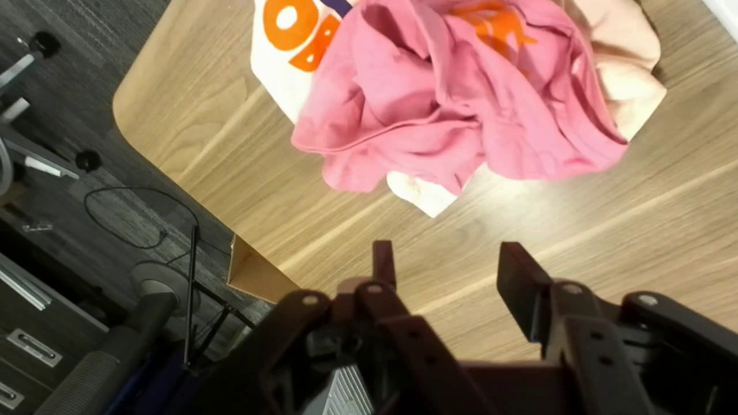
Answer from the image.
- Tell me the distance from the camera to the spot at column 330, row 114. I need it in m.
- 0.343 metres.
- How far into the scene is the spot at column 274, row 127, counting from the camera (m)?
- 0.456 metres.
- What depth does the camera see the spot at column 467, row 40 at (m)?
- 0.293 metres.
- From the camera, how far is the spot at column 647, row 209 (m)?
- 0.416 metres.
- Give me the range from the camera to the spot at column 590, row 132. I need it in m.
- 0.309 metres.
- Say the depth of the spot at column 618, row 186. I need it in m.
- 0.409 metres.
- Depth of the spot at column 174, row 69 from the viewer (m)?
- 0.441 metres.
